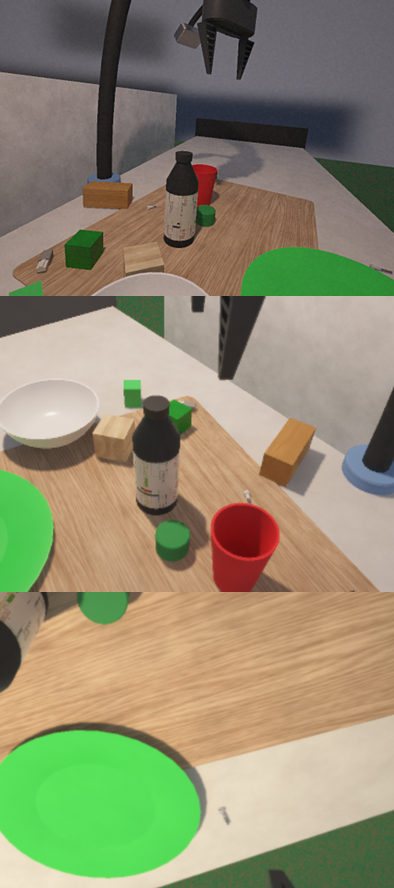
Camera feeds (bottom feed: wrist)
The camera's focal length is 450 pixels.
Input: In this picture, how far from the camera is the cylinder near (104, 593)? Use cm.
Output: Maybe 36.6 centimeters.
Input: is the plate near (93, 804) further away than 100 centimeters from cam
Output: No
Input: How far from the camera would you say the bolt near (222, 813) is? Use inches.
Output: Close to 22.3 inches.
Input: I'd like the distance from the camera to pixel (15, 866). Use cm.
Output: 62.7 centimeters or so.
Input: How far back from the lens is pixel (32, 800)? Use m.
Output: Somewhere near 0.536 meters.
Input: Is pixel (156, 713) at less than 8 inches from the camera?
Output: No
